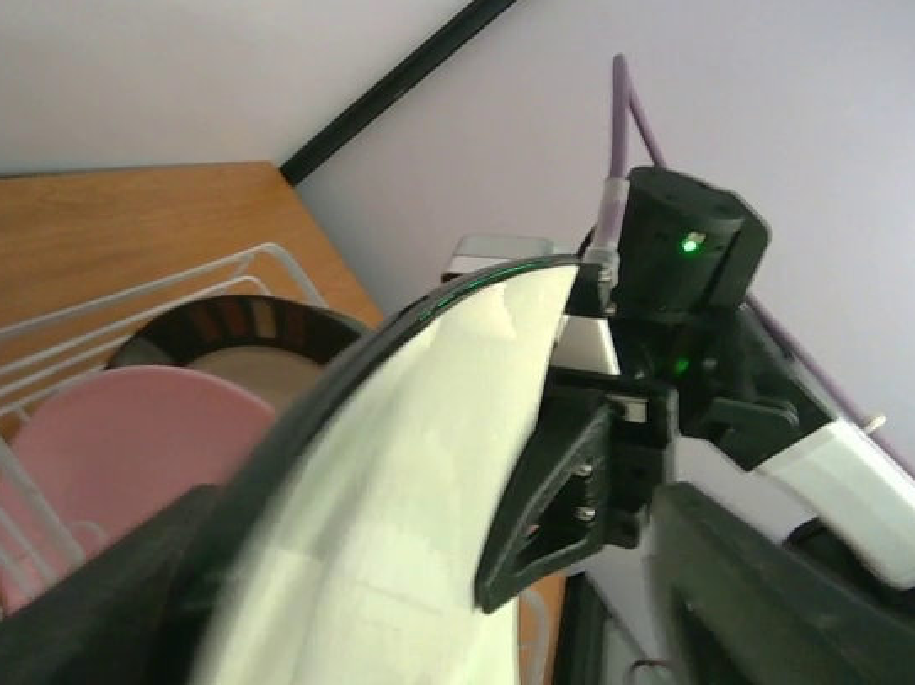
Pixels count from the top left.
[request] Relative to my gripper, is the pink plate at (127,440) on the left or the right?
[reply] Should be left.
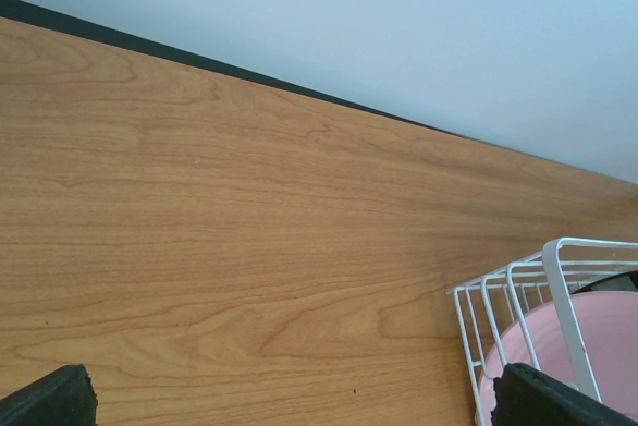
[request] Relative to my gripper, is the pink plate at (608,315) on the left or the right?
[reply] Should be right.
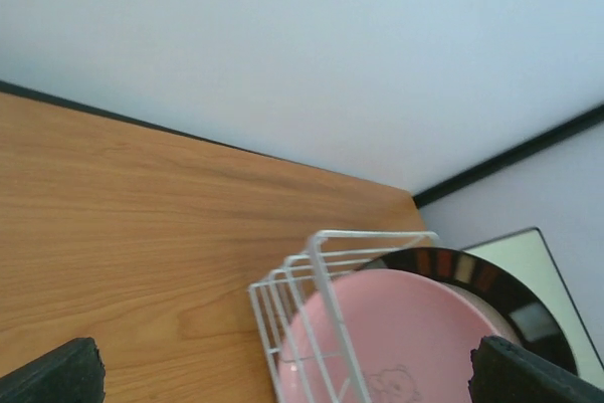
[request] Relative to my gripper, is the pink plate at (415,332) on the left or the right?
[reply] Should be right.
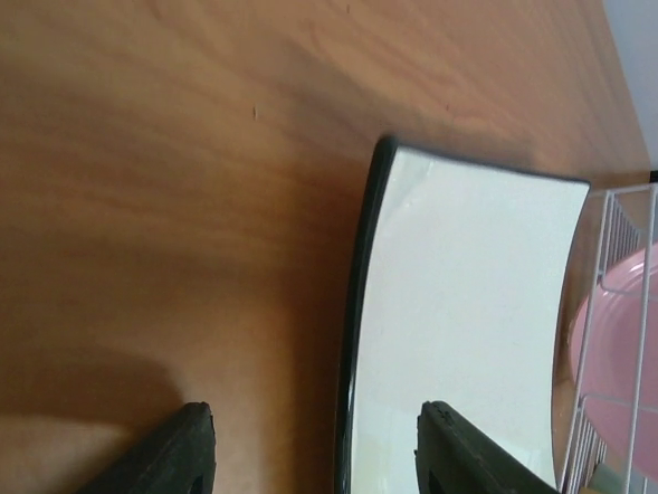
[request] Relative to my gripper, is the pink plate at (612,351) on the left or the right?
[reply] Should be right.
